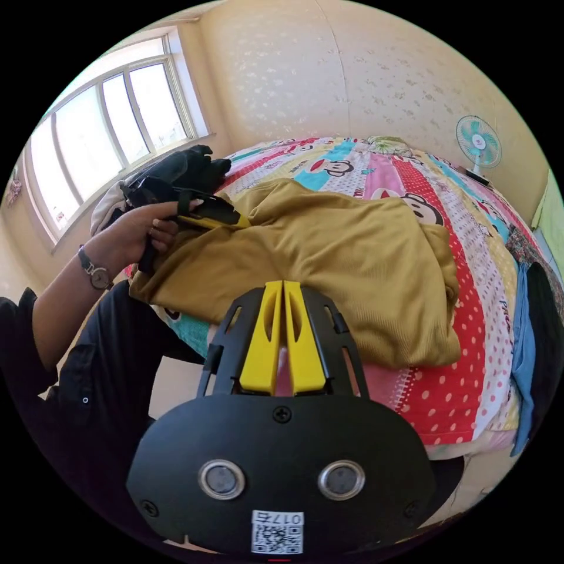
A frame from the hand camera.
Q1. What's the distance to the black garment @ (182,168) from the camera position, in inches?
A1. 14 inches

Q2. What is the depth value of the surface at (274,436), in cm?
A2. 4 centimetres

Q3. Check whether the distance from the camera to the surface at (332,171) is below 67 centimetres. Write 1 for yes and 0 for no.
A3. 1

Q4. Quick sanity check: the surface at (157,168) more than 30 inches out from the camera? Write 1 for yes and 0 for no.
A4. 0

